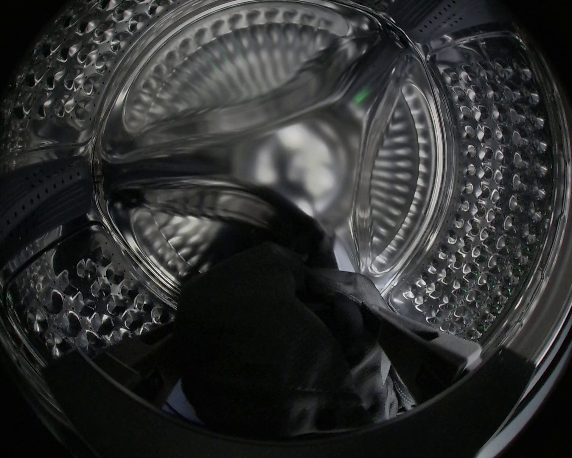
(1) How far does the camera sit from pixel (425, 275)?
A) 40.8 cm
B) 19.5 cm
C) 85.2 cm
Solution: B) 19.5 cm
(2) Depth of pixel (388, 294) from the viewer?
A) 24.0 cm
B) 11.3 cm
Solution: A) 24.0 cm
(3) Distance from pixel (416, 309) to pixel (420, 297)?
Solution: 2.2 cm.
(4) Pixel (420, 297) is less than 9 cm from camera, true?
A) Yes
B) No
Solution: B) No
(5) how far pixel (388, 294) from pixel (425, 275)
A) 11.8 cm
B) 7.6 cm
C) 4.9 cm
Solution: B) 7.6 cm
